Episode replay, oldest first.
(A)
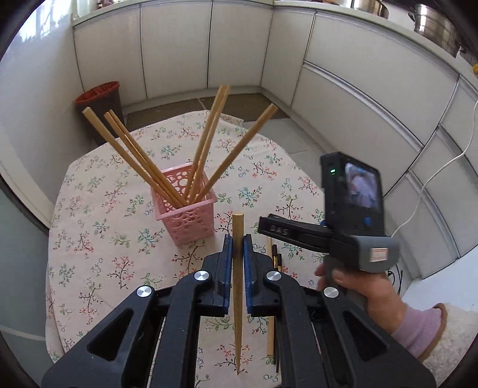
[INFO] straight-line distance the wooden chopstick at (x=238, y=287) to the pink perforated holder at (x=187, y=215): 11.9 cm
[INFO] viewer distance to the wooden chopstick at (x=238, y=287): 12.6 cm
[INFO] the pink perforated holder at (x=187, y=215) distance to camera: 21.7 cm
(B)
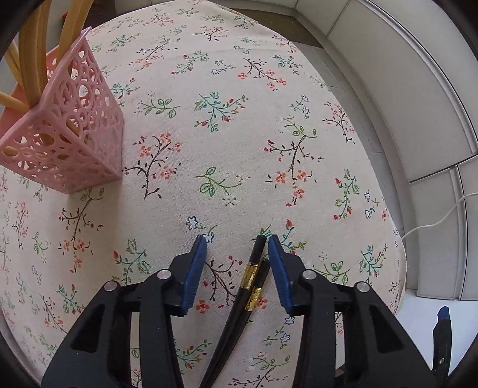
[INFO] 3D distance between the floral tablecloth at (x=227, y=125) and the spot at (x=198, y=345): 18.7 cm
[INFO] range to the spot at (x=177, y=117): 14.6 cm
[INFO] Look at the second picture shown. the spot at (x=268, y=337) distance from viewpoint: 11.8 cm
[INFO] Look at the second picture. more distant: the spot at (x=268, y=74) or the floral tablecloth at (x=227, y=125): the spot at (x=268, y=74)
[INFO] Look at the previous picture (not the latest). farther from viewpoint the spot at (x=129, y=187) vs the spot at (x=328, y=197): the spot at (x=129, y=187)
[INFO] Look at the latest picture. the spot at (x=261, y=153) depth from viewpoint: 15.1 cm
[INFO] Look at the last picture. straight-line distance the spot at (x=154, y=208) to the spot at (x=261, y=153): 9.7 cm
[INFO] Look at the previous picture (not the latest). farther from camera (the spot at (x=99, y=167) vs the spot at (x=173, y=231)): the spot at (x=99, y=167)
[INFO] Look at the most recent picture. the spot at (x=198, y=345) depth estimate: 10.8 cm
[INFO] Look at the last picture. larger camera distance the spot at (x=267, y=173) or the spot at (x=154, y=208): the spot at (x=267, y=173)
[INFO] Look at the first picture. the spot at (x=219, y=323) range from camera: 21.4 cm
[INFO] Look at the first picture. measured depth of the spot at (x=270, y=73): 104.6 cm
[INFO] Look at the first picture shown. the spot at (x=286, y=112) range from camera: 110.8 cm
